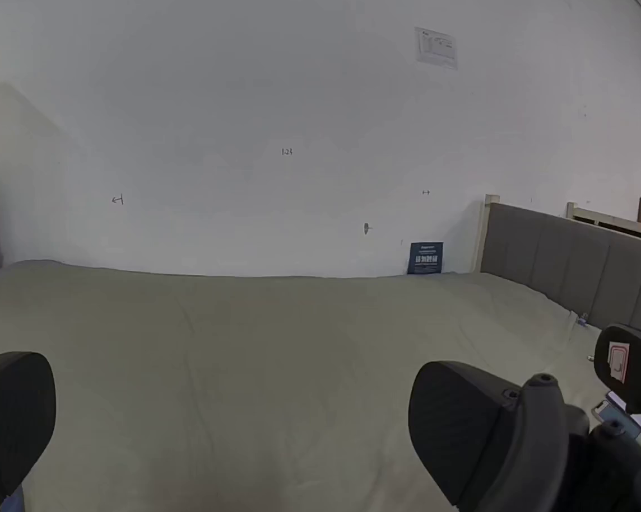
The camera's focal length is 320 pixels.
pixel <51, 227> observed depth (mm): 948
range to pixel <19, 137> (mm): 804
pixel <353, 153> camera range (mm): 1185
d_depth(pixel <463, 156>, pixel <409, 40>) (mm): 200
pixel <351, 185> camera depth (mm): 1217
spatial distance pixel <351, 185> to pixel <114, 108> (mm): 959
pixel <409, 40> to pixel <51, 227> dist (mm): 1694
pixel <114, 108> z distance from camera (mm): 904
